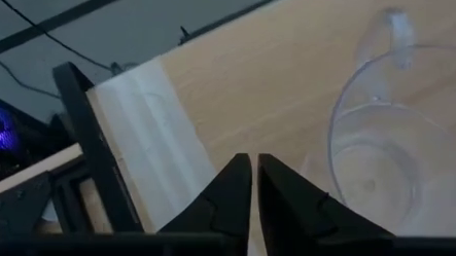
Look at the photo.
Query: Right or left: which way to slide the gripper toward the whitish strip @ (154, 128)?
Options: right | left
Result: left
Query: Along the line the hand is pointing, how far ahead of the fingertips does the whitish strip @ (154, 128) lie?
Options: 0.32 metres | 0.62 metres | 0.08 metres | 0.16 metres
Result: 0.08 metres
